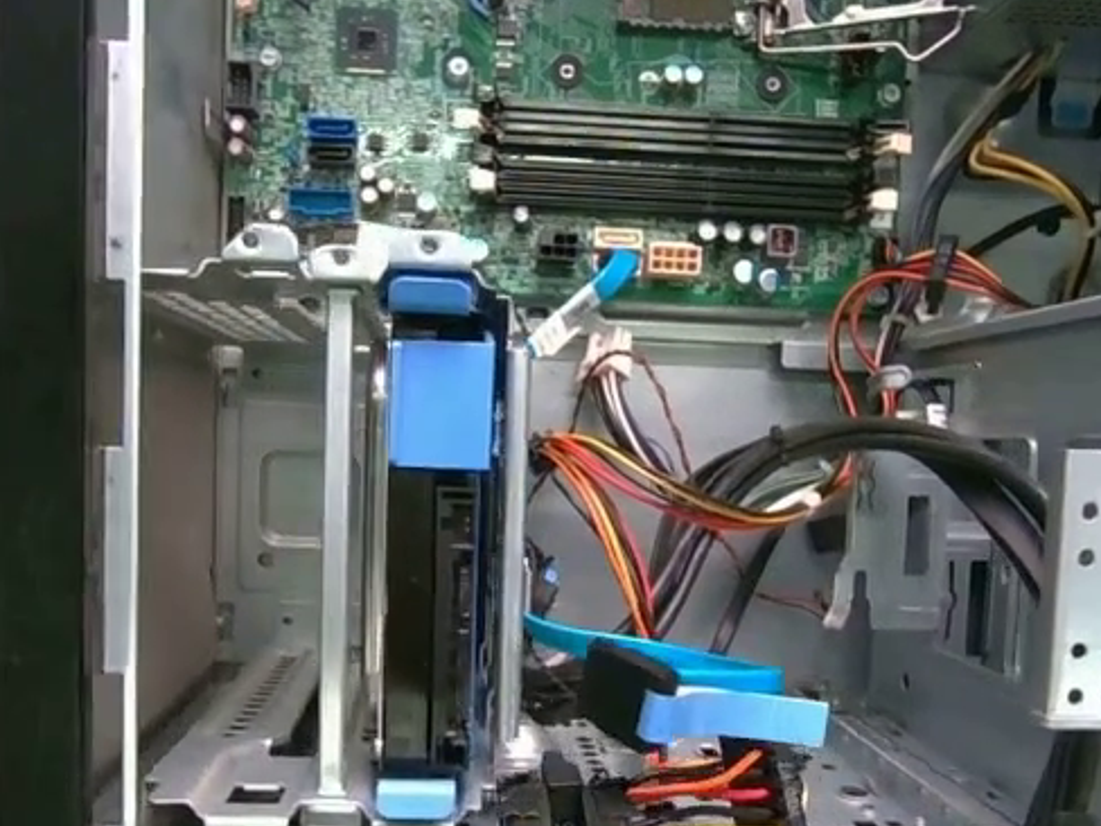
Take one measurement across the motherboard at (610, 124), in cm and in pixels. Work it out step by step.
Actual size ≈ 23.5 cm
Edges: (224, 118), (892, 129)
Size in the image = √((892 − 224)² + (129 − 118)²) = 668 px
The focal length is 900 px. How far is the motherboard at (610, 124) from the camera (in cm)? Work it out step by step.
Distance = focal length × actual size / size in the image = 900 × 23.5 / 668 = 31.7 cm
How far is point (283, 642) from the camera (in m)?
0.337
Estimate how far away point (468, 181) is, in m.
0.319
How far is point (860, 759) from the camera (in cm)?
27.4
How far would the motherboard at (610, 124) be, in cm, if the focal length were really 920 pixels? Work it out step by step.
Distance = focal length × actual size / size in the image = 920 × 23.5 / 668 = 32.4 cm
